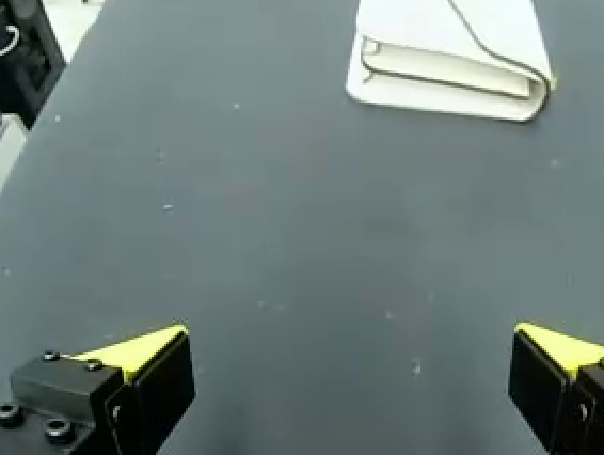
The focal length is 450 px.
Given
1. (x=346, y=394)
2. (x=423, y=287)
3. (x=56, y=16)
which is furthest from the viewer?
(x=56, y=16)

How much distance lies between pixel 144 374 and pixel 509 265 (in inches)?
8.00

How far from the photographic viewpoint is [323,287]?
0.231 m

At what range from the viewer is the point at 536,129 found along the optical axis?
0.282 m

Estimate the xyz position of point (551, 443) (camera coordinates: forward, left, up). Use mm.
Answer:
(80, -52, -49)

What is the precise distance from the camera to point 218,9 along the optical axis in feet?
1.181

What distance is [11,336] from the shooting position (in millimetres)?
216

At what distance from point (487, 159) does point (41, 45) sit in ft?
4.625

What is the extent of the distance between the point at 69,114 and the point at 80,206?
0.089 m

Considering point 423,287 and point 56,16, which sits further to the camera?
point 56,16

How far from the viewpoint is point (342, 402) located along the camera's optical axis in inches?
7.92

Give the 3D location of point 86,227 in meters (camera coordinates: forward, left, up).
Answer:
(0.252, 0.130, -0.003)

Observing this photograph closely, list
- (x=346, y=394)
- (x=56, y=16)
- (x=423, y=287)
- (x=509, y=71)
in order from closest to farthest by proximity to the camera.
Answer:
1. (x=346, y=394)
2. (x=423, y=287)
3. (x=509, y=71)
4. (x=56, y=16)

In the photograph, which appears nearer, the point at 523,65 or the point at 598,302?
the point at 598,302

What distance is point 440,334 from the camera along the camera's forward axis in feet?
0.707

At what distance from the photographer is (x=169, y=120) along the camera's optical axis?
0.958 ft

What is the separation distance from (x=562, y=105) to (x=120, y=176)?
0.319 metres

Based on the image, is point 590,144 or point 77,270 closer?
point 77,270

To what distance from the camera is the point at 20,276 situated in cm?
23.5

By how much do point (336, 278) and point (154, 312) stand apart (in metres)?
0.096

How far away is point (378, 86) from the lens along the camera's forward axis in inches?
11.45

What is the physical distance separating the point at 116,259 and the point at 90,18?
1884mm

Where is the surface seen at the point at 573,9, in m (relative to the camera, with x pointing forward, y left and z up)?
(0.366, -0.279, 0.220)
